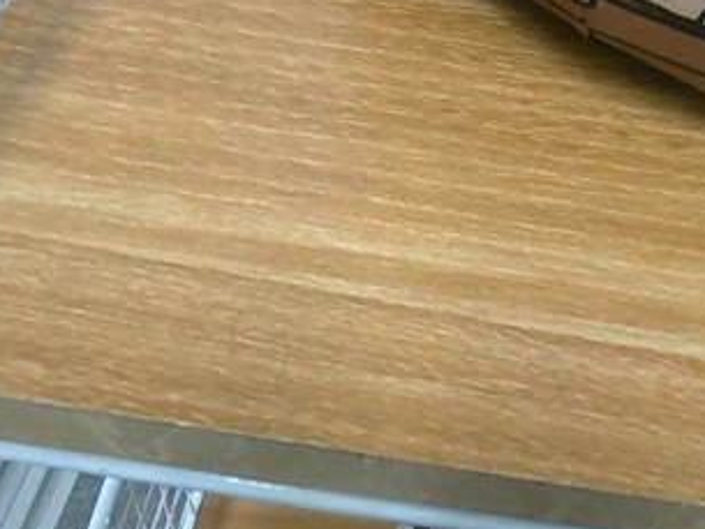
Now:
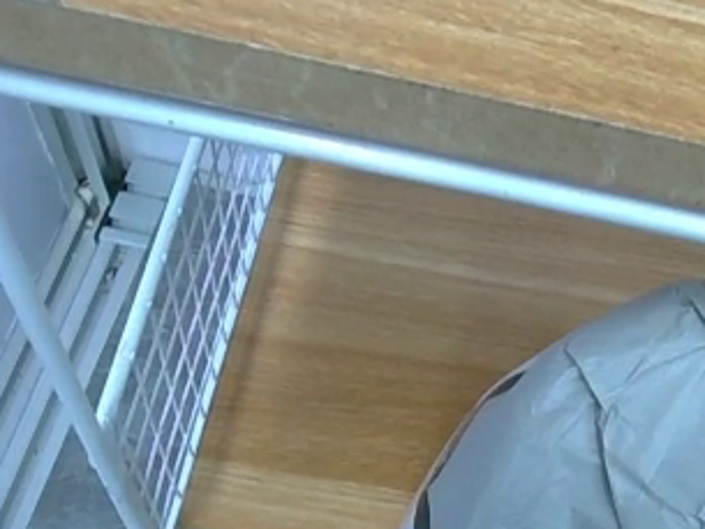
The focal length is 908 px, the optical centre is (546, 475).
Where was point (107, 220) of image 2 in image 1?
hidden
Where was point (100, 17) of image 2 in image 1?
[23, 401]
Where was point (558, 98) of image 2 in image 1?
[501, 455]
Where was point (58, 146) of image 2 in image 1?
hidden
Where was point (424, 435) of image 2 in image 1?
out of view
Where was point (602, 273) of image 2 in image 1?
hidden
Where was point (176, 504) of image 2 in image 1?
out of view
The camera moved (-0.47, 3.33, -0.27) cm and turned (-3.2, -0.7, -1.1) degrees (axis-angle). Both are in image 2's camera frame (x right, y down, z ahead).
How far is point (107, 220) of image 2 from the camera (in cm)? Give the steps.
In image 1: hidden, so can't triangulate
Estimated depth ≈ 56.7 cm
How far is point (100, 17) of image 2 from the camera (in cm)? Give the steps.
In image 1: (23, 401)
Lens distortion: too large to triangulate
Estimated depth ≈ 9.1 cm
